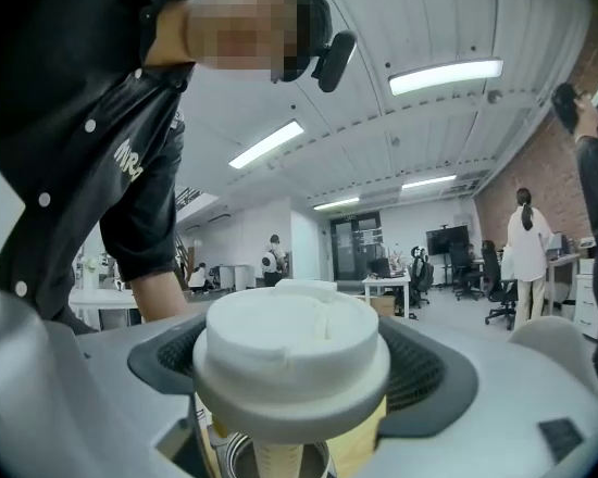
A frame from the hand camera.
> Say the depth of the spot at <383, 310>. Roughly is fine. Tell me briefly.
Seen from the camera, the spot at <383, 310> lies at a depth of 207 centimeters.
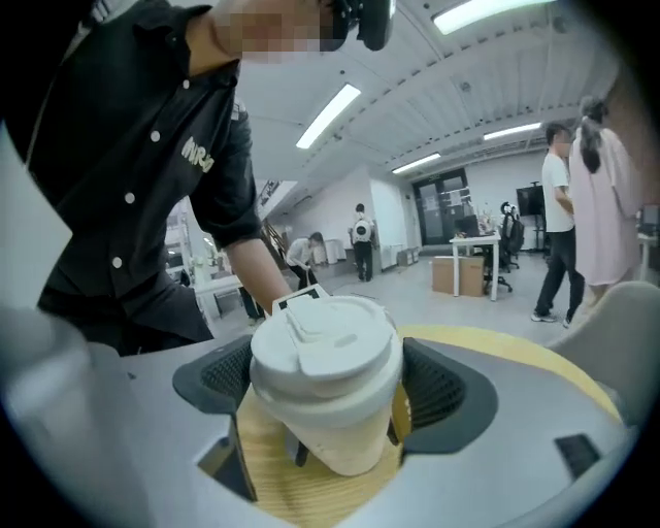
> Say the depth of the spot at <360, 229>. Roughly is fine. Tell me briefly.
Seen from the camera, the spot at <360, 229> lies at a depth of 341 centimeters.
